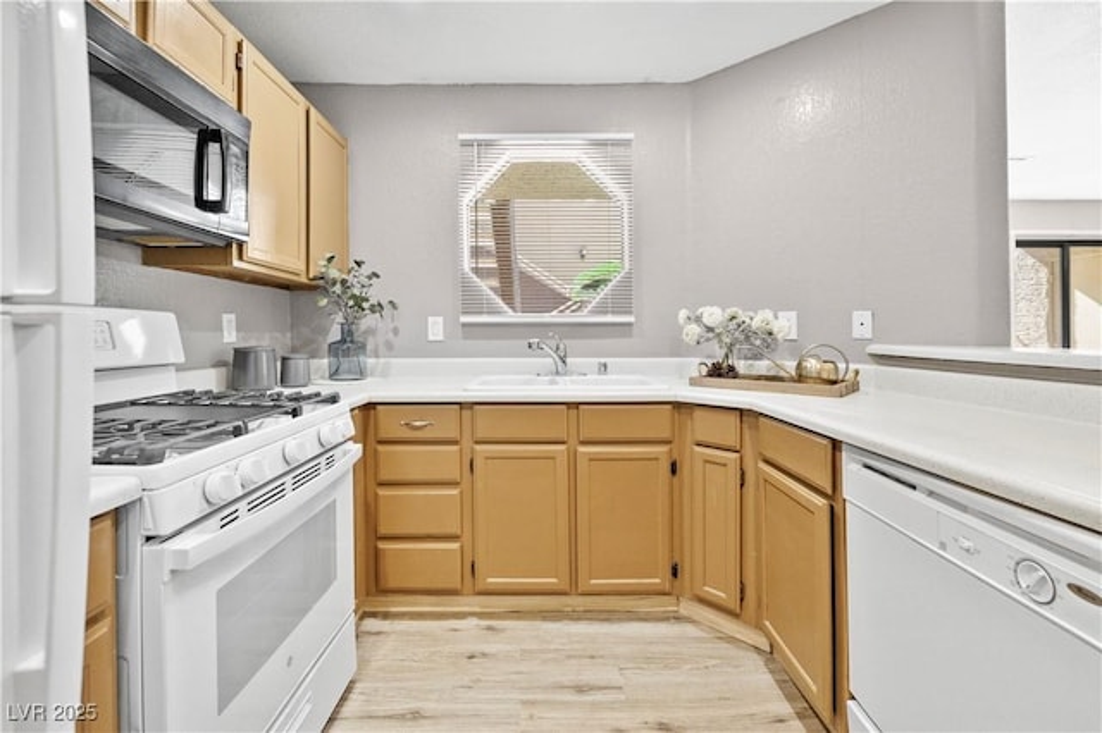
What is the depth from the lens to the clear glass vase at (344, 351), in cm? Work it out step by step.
Edges: (347, 323), (347, 380)
Physical span parallel to the image plane ≈ 25.9 cm
Span in the image = 380 − 323 = 57 px
Focal length ≈ 580 px
Depth = focal length × physical span ÷ span in the image = 580 × 25.9 ÷ 57 = 263.5 cm
